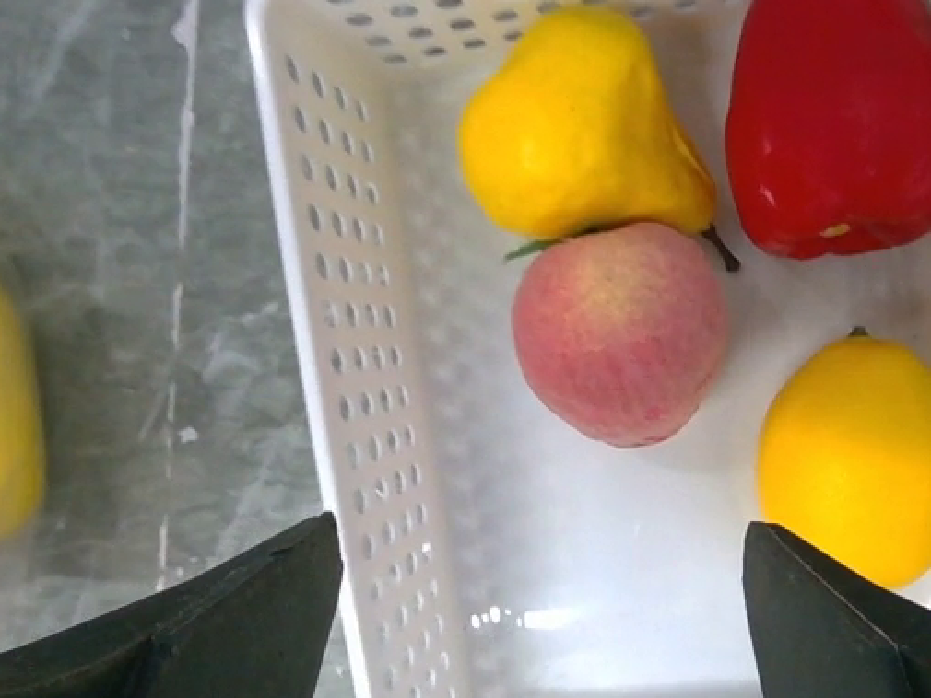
### If the yellow pear-shaped fruit located at [583, 161] were moved halfway toward the red pepper located at [848, 111], would it then be right of the red pepper located at [848, 111] in the camera's view?
no

### After a quarter turn to the left, which edge would the red pepper located at [848, 111] be closer to, the bottom or top?
top

